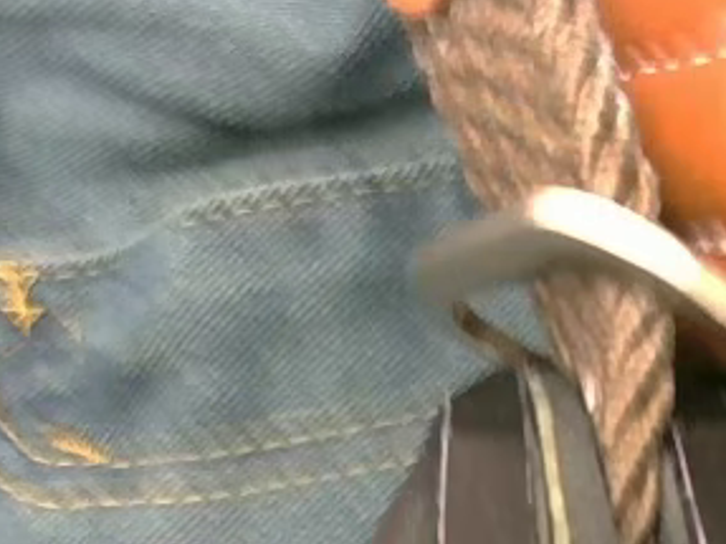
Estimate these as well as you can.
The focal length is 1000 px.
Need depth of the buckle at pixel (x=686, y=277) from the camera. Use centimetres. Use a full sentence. From the lens, the buckle at pixel (x=686, y=277) is about 7.1 cm away.
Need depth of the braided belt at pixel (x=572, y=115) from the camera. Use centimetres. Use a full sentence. From the lens, the braided belt at pixel (x=572, y=115) is about 7.7 cm away.
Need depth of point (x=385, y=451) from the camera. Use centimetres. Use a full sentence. From the lens, point (x=385, y=451) is about 12.8 cm away.
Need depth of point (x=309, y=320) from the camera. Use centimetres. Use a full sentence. From the lens, point (x=309, y=320) is about 13.4 cm away.
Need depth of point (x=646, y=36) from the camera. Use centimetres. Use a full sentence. From the lens, point (x=646, y=36) is about 8.6 cm away.
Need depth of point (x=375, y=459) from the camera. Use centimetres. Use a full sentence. From the lens, point (x=375, y=459) is about 12.8 cm away.
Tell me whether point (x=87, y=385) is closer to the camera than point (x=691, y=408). No.
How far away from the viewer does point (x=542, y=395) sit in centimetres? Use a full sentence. Seen from the camera, point (x=542, y=395) lies at a depth of 7.5 cm.
